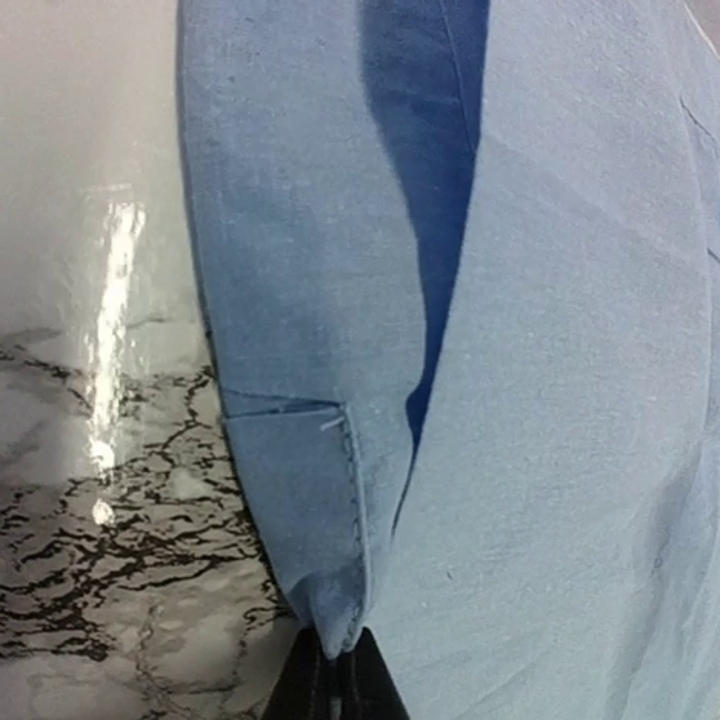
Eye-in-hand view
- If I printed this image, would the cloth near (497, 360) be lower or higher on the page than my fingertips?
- Higher.
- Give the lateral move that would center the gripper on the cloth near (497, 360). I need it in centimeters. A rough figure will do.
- 4 centimeters to the right.
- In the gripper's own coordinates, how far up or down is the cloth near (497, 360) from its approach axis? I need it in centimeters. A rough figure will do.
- 4 centimeters up.
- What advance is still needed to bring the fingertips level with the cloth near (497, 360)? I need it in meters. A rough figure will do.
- About 0.05 meters.
